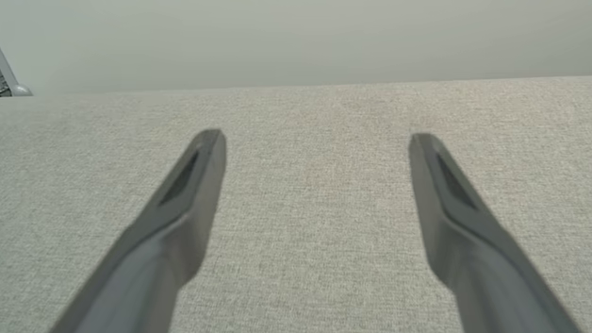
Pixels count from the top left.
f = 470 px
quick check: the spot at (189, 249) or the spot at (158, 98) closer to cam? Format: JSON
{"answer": "spot at (189, 249)"}
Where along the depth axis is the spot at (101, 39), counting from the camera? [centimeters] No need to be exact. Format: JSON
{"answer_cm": 76}
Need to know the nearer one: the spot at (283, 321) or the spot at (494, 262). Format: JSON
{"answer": "spot at (494, 262)"}
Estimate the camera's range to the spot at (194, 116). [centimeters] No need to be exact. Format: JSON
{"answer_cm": 44}
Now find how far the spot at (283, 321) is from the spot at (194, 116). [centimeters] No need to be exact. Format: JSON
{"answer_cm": 25}
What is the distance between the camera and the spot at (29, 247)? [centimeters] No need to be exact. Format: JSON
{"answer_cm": 32}
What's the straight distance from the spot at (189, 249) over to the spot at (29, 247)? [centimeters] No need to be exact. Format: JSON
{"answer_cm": 29}
